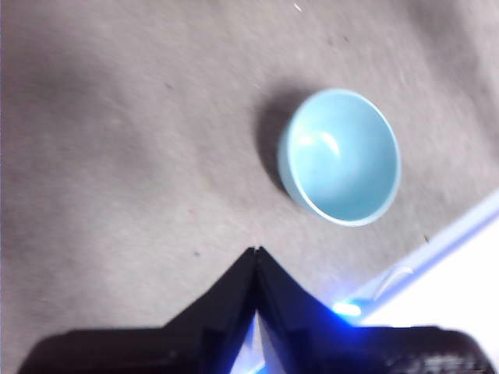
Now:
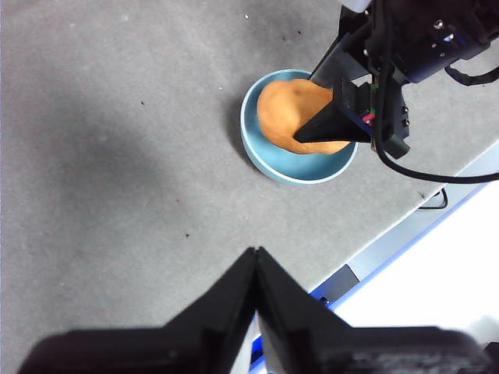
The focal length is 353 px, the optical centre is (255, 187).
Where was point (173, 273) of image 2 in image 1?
[176, 296]
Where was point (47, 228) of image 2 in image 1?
[32, 226]
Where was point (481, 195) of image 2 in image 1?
[473, 246]
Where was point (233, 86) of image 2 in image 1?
[270, 87]
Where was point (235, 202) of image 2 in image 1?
[252, 223]
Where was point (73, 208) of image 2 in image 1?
[69, 204]
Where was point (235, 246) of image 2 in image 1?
hidden
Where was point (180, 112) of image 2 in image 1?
[209, 106]
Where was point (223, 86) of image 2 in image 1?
[260, 84]
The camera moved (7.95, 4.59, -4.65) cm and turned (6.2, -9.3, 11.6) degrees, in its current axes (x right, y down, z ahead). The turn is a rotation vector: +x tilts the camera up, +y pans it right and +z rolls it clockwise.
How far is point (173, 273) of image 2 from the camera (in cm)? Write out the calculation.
In image 1: (176, 296)
Lens distortion: small
With the camera's turn undone = (176, 296) rotated by (-6.2, 9.3, -11.6) degrees = (260, 345)
Disparity in x = 260 - 173 = 87 px
Pixels from centre = 260 - 255 = 5 px
Depth = (focal length * move right - pixels from centre * move ahead) / disparity = (353 * 7.95 - 5 * (-4.65)) / 87 = (2806.35 - (-23.25)) / 87 = 2829.6 / 87 = 32.5 cm
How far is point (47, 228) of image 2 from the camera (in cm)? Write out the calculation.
In image 1: (32, 226)
Lens distortion: small
With the camera's turn undone = (32, 226) rotated by (-6.2, 9.3, -11.6) degrees = (116, 297)
Disparity in x = 116 - 47 = 69 px
Pixels from centre = 116 - 255 = -139 px
Depth = (focal length * move right - pixels from centre * move ahead) / disparity = (353 * 7.95 - (-139) * (-4.65)) / 69 = (2806.35 - 646.35) / 69 = 2160 / 69 = 31.3 cm
